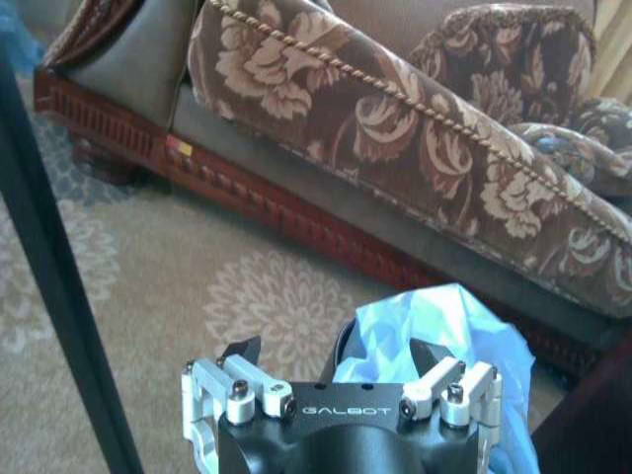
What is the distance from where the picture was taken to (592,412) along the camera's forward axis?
1.879 feet

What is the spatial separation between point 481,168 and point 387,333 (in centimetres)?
50.2

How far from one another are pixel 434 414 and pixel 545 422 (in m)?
0.690

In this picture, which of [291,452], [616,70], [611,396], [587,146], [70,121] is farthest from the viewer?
[616,70]

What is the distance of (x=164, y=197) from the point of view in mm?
836

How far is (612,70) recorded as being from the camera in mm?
2261

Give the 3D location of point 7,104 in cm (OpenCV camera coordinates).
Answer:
(-15.8, -5.1, 16.1)

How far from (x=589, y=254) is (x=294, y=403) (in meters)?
0.990

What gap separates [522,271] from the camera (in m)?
0.823

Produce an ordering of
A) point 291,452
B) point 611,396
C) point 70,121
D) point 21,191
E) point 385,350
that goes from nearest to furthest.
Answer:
point 291,452, point 21,191, point 385,350, point 611,396, point 70,121

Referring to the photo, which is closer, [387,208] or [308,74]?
[308,74]

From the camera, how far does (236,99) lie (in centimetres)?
63.0

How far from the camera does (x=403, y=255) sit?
34.65 inches

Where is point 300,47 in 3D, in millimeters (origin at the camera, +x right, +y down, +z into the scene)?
(-40, -279, 619)

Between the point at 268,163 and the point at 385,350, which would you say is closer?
the point at 385,350

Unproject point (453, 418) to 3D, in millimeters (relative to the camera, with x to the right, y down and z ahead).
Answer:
(49, 49, 118)

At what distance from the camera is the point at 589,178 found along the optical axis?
3.184ft

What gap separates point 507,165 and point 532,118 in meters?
0.788

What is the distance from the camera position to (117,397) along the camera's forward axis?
24.4 cm

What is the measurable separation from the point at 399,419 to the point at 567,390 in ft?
4.478

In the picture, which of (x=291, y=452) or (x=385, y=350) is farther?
(x=385, y=350)

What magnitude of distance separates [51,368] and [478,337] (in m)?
0.580

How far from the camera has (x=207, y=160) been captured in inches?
29.43
